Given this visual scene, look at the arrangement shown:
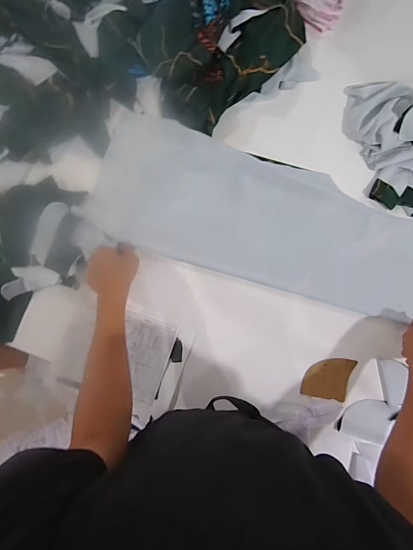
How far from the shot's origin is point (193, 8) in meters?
0.646

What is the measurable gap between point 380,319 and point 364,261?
0.125m

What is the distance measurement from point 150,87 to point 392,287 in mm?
690

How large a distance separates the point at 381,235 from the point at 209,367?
45.7 centimetres

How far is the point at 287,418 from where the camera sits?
1.968 ft

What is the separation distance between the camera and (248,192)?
0.669 m

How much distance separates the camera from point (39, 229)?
2.085 ft

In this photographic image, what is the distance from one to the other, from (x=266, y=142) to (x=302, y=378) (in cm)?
52.4

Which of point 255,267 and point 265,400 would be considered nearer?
point 265,400

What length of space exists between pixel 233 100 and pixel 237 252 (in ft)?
1.118

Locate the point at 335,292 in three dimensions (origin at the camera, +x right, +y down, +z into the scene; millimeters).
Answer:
(279, 37, 668)

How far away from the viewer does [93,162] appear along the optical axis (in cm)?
68.8

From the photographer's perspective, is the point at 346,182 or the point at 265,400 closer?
the point at 265,400

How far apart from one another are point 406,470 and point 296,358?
24.1 cm

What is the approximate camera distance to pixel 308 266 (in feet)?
2.193

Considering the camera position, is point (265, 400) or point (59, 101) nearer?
point (265, 400)

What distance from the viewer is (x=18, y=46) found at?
68.3cm

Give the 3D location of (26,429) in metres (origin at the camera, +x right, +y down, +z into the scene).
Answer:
(-0.787, 0.678, 1.439)

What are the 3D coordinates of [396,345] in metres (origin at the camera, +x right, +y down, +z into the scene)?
(0.392, 0.145, 0.633)

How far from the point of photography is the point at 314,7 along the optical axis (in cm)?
74.9

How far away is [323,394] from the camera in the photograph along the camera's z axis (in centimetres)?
60.9
